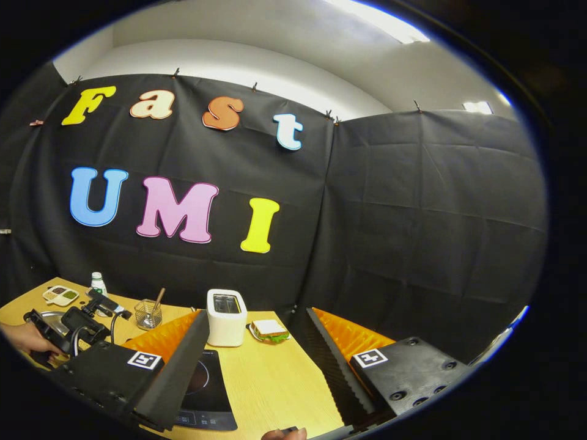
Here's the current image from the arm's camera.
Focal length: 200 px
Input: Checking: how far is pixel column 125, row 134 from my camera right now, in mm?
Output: About 612 mm
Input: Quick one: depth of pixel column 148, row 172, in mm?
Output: About 713 mm
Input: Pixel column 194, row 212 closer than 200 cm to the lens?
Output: Yep
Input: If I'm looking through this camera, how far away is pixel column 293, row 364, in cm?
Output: About 44.5 cm
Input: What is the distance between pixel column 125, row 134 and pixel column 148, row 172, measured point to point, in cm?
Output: About 28.3 cm
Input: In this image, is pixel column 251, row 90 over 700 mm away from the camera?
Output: Yep
